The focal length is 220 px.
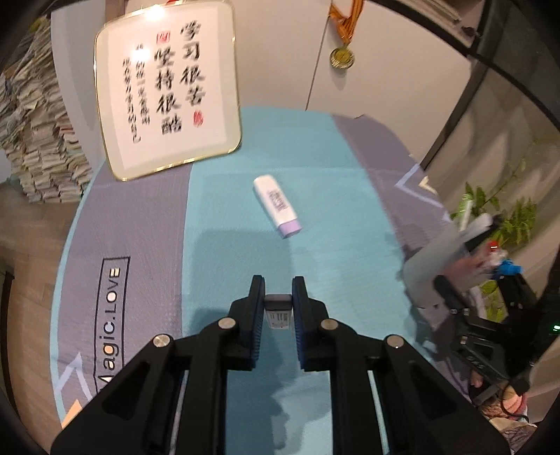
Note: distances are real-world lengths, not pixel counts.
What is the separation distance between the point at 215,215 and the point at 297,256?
99mm

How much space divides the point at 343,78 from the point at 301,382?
649 mm

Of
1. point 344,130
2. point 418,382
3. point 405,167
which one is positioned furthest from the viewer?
point 344,130

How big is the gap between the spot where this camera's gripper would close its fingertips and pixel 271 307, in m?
0.021

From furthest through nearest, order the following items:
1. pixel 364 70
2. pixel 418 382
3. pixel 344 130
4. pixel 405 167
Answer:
pixel 364 70, pixel 344 130, pixel 405 167, pixel 418 382

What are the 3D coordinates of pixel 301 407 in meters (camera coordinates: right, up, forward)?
(0.017, -0.150, 0.134)

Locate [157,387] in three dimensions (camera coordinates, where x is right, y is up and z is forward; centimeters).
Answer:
(-3.6, -4.6, 4.1)

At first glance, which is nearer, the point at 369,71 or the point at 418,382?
the point at 418,382

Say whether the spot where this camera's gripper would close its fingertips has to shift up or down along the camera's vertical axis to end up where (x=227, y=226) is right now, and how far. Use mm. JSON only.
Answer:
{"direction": "up", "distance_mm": 37}

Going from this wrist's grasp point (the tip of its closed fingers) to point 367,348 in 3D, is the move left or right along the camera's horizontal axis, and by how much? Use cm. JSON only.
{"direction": "right", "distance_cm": 3.2}

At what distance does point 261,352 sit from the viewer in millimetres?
159

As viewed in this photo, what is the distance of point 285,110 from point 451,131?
2.345 ft

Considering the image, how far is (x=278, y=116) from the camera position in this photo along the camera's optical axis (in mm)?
363

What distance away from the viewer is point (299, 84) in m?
0.485

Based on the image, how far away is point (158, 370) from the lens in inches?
1.88

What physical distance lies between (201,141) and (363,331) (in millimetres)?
293

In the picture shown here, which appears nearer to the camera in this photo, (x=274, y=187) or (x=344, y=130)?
(x=274, y=187)

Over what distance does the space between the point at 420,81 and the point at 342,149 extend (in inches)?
18.65

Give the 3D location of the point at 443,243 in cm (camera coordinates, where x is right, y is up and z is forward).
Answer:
(15.3, -1.4, 16.0)

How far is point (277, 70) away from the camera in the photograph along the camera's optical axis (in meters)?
0.446

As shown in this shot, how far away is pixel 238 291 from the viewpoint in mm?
187

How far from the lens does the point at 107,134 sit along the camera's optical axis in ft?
0.616

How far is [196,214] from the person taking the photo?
22.4 cm

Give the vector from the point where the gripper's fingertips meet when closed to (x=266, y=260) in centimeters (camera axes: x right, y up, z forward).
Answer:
(-1.4, 0.3, 7.7)

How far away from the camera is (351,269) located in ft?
0.705

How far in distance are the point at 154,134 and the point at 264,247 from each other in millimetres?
201

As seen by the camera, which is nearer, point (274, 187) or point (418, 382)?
point (418, 382)
